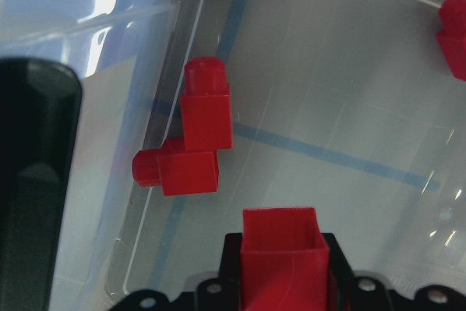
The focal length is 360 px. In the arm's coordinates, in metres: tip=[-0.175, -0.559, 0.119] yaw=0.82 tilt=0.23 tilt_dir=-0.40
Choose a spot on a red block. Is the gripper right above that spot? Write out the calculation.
Red block: pixel (301, 287)
Going straight down, the gripper lands at: (254, 147)
Error right in the image ≈ 0.004 m
Error up in the image ≈ 0.009 m (measured parallel to the ground, though from here the point appears below the landing spot)
Image right, in the arm's axes = (cos(yaw), sin(yaw)) = (cos(0.82), sin(0.82)) = (0.682, 0.731)
Image up, in the arm's axes = (-sin(yaw), cos(yaw)) = (-0.731, 0.682)
Move = error right × image right + error up × image up = 0.004 × (0.682, 0.731) + 0.009 × (-0.731, 0.682) = (-0.004, 0.009) m
New position = tip + move = (-0.175, -0.559) + (-0.004, 0.009) = (-0.179, -0.550) m
Length of the move = √((-0.004)² + 0.009²) = 0.010 m
Lined up (within 0.02 m)? 0.010 < 0.02, so yes
